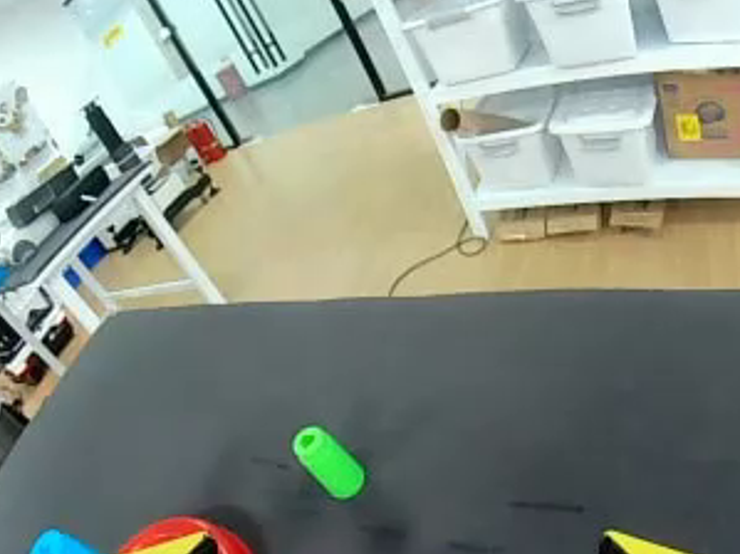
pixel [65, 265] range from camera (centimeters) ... 180
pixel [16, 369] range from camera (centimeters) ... 326
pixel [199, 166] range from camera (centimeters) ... 399
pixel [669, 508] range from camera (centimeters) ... 23
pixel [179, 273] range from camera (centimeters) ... 293
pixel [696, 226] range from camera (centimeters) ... 136
